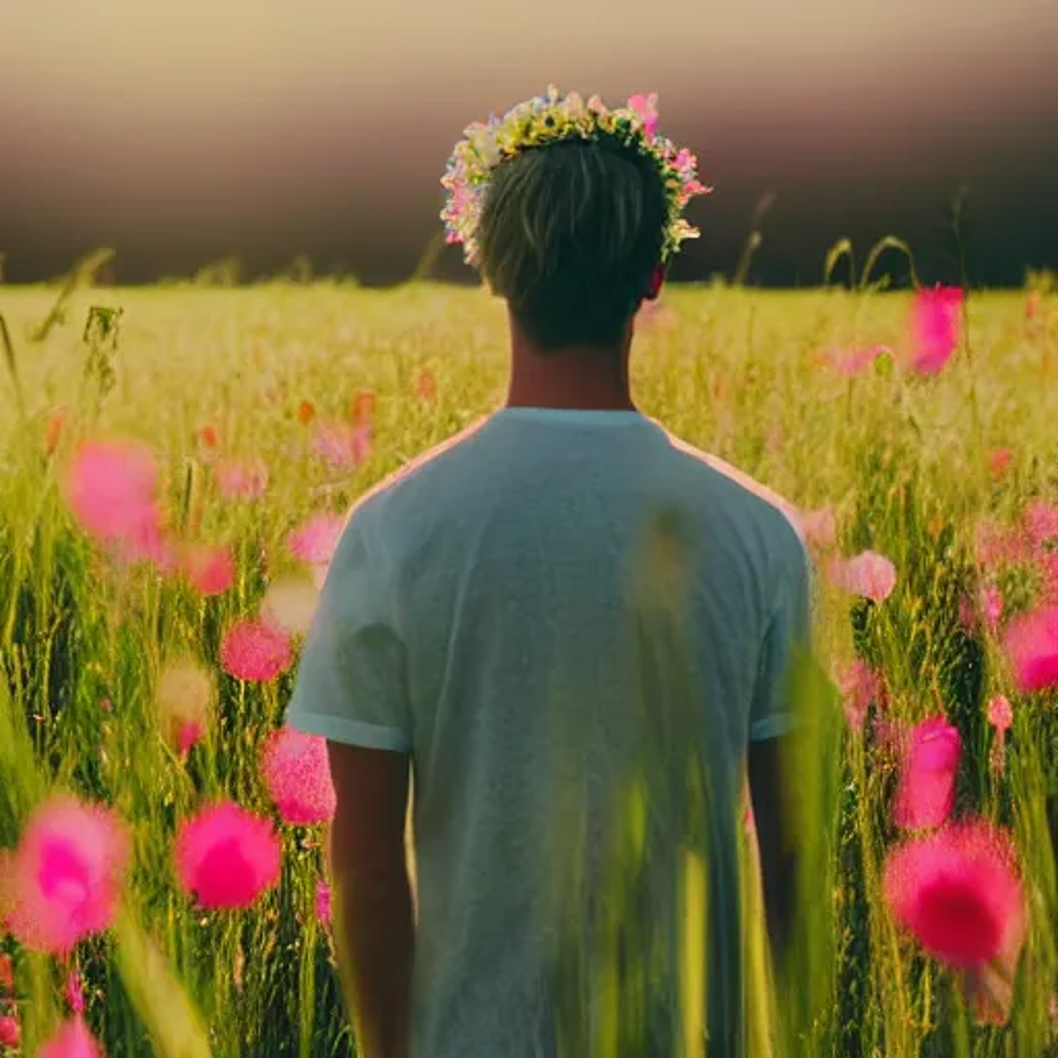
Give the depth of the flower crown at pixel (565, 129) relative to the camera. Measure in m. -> 2.146 metres.
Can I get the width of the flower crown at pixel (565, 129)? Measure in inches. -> 8.5 inches.
